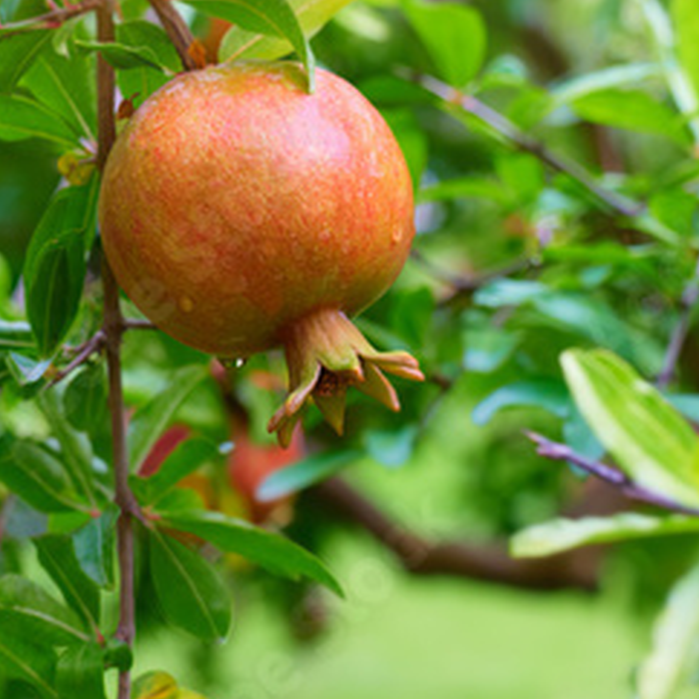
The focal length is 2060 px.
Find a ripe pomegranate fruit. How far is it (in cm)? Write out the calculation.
Location: (264, 223)
Edge pixels: (174, 79), (394, 408)
Apparent size = sqrt((394 - 174)^2 + (408 - 79)^2) = 396 px
Real size ≈ 9.9 cm
Distance from the camera = focal length * real size / apparent size = 2060 * 9.9 / 396 = 51.5 cm
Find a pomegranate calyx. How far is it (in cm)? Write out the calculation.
Location: (336, 371)
Edge pixels: (270, 420), (411, 353)
Apparent size = sqrt((411 - 270)^2 + (420 - 353)^2) = 156 px
Real size ≈ 4.0 cm
Distance from the camera = focal length * real size / apparent size = 2060 * 4.0 / 156 = 52.8 cm
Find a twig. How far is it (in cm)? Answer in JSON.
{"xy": [105, 142], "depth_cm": 56.1}
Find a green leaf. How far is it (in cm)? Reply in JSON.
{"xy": [602, 532], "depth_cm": 46.0}
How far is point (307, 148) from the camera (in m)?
0.52
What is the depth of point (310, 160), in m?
0.52
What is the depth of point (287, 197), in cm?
51.0
